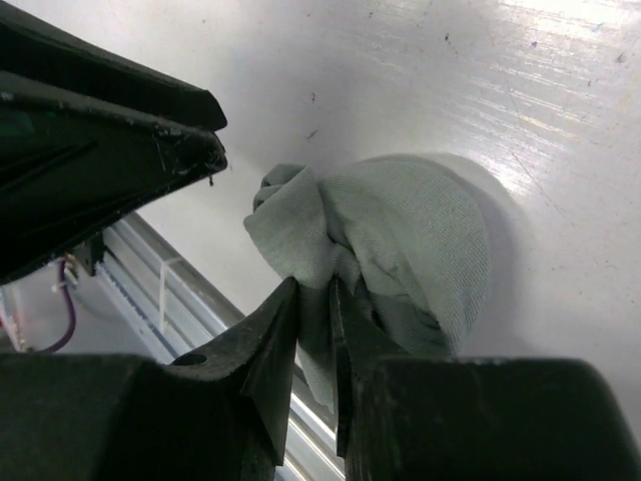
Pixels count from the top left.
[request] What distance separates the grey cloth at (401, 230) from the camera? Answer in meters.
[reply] The camera is 0.126 m from the grey cloth at (401, 230).
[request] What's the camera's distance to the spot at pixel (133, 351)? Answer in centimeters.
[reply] It's 34.5 cm away.
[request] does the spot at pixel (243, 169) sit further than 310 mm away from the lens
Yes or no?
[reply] No.
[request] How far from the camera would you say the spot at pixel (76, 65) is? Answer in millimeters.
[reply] About 115 mm from the camera.
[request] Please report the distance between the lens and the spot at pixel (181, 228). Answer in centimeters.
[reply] That's 24.6 cm.
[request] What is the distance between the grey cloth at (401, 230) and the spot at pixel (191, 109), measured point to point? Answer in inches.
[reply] That's roughly 3.2 in.
